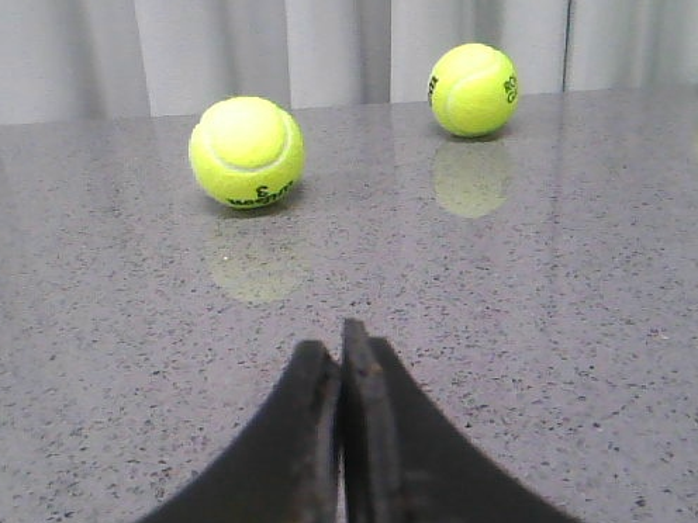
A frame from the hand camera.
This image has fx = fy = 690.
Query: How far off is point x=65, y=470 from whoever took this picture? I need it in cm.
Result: 23.6 cm.
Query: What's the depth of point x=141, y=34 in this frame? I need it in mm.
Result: 626 mm.
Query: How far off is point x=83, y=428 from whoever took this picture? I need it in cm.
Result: 25.6 cm.
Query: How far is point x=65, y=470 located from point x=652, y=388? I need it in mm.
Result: 203 mm.
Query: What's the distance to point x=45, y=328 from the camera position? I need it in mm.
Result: 326 mm.
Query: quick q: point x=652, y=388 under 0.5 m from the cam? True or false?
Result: True.
